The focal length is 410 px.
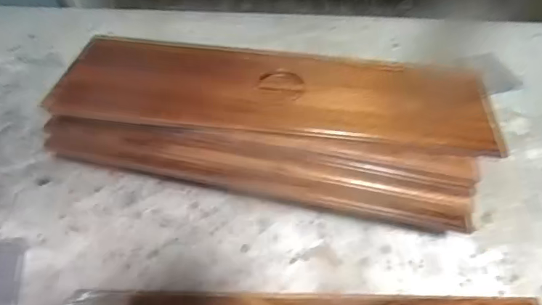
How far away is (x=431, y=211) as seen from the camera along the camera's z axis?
1.925 ft

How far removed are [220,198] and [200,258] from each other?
108 mm

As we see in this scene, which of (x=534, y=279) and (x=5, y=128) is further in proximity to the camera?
(x=5, y=128)

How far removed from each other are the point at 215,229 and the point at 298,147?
186 millimetres

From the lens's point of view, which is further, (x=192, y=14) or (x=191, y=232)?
(x=192, y=14)

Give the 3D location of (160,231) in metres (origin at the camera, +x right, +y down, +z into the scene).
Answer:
(-0.173, 0.123, 0.637)

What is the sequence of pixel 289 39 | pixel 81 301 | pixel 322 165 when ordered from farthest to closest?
pixel 289 39 → pixel 322 165 → pixel 81 301

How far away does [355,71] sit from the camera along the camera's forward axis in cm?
66.2

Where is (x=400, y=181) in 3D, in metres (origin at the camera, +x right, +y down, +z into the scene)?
(0.185, 0.042, 0.582)

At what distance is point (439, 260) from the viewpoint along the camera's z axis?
0.626 metres

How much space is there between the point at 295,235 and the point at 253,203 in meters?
0.088

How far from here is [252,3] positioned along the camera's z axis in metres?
2.206

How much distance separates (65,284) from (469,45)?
98.1 cm

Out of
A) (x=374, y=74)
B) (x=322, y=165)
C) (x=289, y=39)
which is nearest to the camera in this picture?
(x=322, y=165)

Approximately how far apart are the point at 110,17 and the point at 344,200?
0.743m

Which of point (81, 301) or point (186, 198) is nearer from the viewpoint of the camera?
point (81, 301)

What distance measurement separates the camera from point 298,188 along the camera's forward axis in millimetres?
607

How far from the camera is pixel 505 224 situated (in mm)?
665

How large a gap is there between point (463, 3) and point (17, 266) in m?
1.827

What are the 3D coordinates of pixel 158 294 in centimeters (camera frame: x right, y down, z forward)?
(-14.3, 18.0, 51.6)

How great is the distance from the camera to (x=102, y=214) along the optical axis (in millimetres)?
649

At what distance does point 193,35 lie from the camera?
0.969 metres

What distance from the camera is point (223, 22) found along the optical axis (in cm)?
100.2
